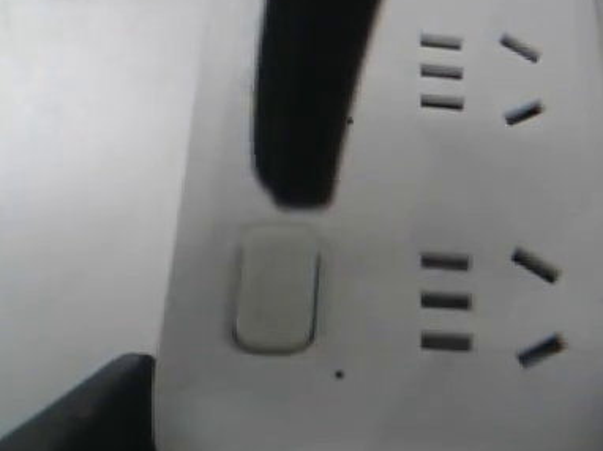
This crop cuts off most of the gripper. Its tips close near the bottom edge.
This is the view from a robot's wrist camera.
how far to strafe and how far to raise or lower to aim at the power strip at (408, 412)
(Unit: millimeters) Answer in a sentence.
Lining up the fingers on the power strip means moving them 1 mm to the right and 15 mm up.

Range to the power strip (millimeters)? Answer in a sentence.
From where the picture was taken, the power strip is about 101 mm away.

